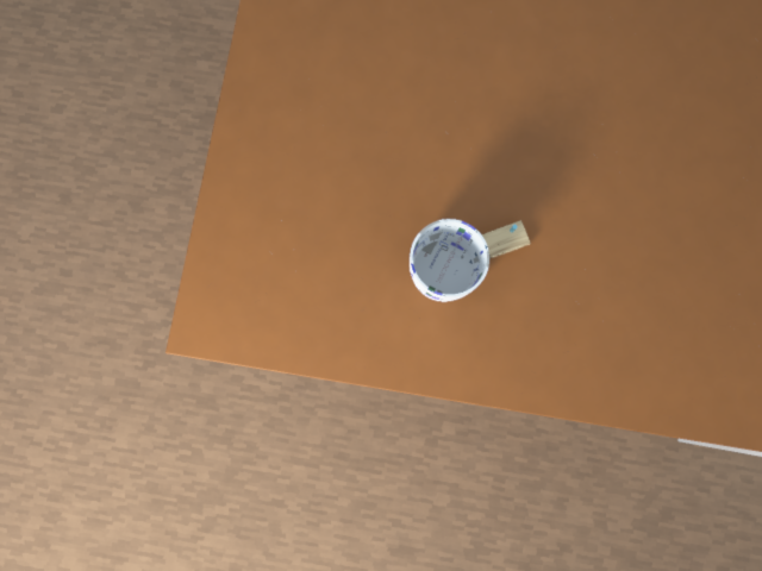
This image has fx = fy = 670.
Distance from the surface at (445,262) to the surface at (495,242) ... 3.8 in
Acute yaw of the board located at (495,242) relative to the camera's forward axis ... 69 degrees
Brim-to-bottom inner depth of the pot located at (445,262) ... 4.4 in
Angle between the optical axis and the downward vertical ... 9 degrees
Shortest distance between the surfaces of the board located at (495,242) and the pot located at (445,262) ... 1.0 in
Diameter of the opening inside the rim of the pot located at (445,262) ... 4.8 in
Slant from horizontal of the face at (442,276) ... 0 degrees
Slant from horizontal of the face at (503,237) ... 1 degree
